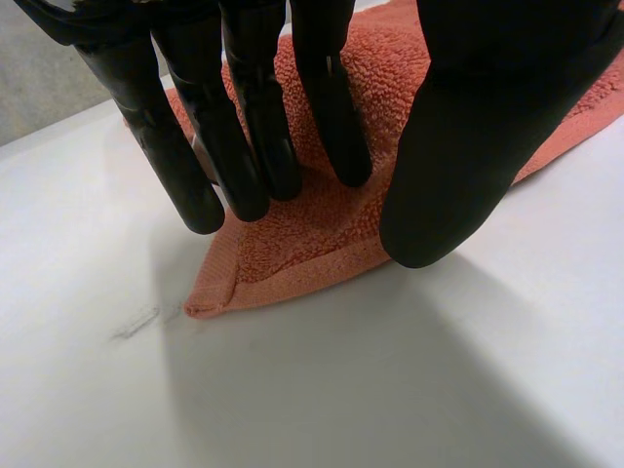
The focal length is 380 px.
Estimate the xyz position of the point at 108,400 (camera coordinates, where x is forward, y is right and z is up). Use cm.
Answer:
(10.6, -5.7, -4.5)

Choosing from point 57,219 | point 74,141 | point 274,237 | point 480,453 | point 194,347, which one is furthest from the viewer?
point 74,141

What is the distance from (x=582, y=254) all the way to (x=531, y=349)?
0.034m

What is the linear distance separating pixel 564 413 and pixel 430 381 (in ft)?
0.084

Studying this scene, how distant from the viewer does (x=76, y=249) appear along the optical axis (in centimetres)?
18.7

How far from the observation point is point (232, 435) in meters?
0.087

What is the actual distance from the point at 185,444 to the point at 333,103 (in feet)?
0.366

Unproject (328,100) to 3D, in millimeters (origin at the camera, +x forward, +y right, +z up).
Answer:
(134, 5, 48)

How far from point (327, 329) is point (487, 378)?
0.040 metres

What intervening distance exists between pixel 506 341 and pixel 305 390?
4.8cm

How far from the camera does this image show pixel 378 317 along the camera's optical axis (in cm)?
10.2

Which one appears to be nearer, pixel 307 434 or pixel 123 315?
pixel 307 434

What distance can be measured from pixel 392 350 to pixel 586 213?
72 millimetres

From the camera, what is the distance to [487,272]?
10.4cm

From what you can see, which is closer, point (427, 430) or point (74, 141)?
point (427, 430)

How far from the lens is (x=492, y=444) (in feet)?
0.242

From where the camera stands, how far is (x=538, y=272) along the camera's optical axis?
0.327ft

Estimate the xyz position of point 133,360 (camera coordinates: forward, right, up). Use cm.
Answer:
(11.5, -5.4, -3.7)

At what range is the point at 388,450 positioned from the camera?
7.7 cm

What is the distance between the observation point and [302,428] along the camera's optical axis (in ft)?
0.276

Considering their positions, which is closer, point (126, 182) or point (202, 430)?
point (202, 430)

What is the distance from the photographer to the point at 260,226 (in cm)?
14.0

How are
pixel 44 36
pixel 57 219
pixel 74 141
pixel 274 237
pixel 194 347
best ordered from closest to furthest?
pixel 194 347
pixel 274 237
pixel 57 219
pixel 74 141
pixel 44 36
